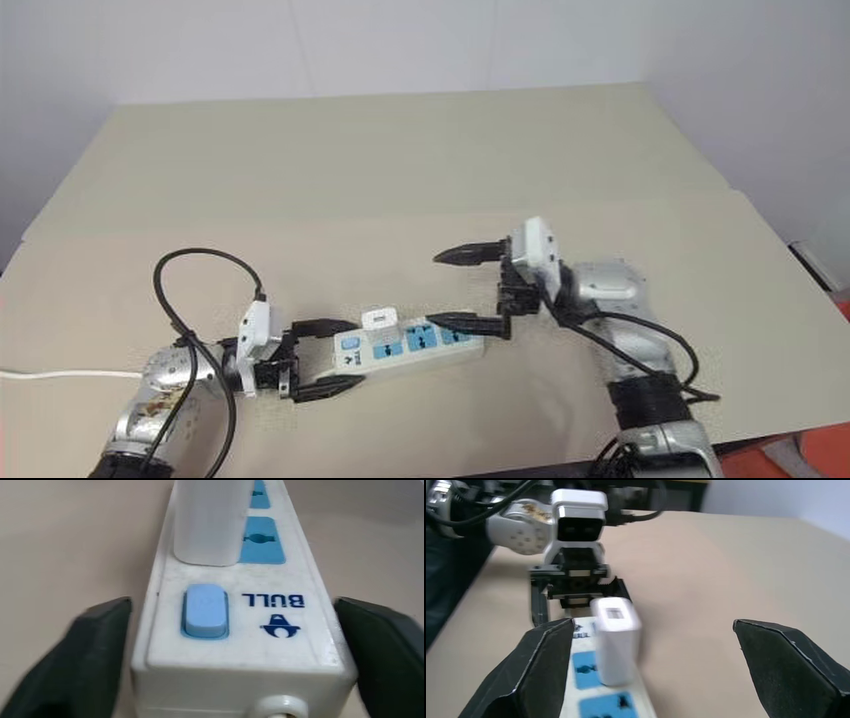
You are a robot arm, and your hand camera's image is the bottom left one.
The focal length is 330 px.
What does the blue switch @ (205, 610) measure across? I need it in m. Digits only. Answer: 0.013
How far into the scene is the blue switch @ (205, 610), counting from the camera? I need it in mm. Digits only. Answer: 92
